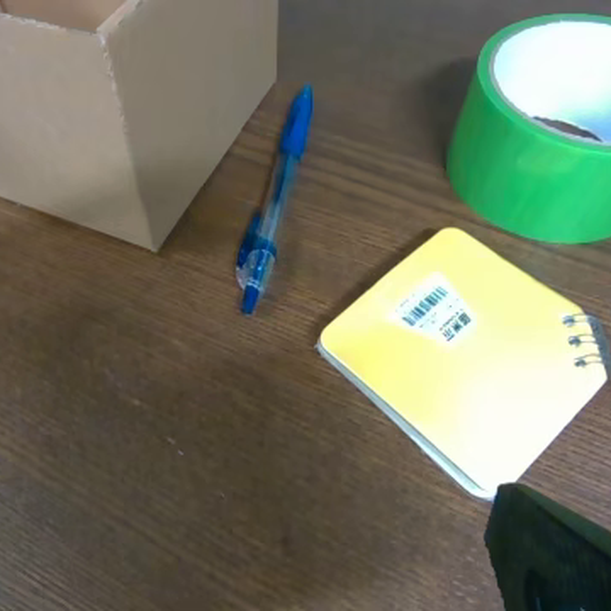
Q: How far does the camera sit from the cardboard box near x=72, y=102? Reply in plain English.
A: It's about 18.6 centimeters away.
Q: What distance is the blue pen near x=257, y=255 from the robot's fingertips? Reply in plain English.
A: Roughly 14.8 centimeters.
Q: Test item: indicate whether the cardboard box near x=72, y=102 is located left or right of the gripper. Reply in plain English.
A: I'm going with left.
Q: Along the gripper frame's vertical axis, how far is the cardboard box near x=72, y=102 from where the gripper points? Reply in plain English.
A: A correction of 5.6 centimeters up.
